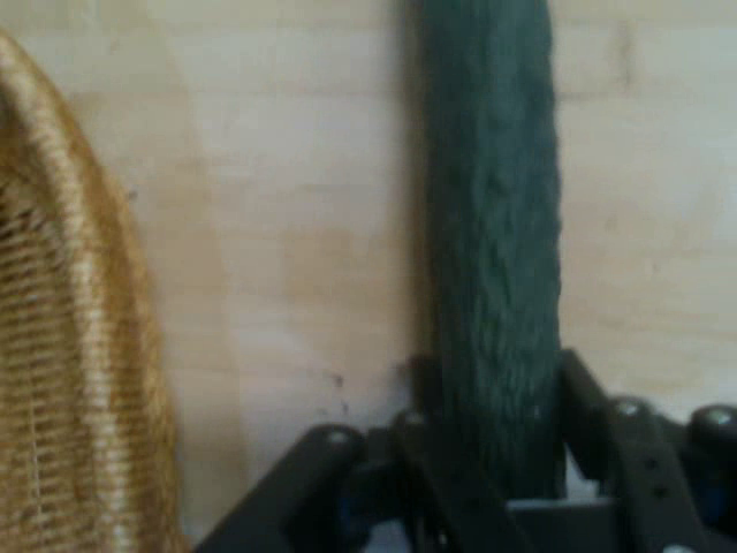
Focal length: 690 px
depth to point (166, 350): 0.224 meters
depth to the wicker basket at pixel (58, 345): 0.223 meters
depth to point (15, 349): 0.225 meters
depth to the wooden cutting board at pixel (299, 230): 0.224 meters
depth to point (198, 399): 0.220 meters
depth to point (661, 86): 0.214 meters
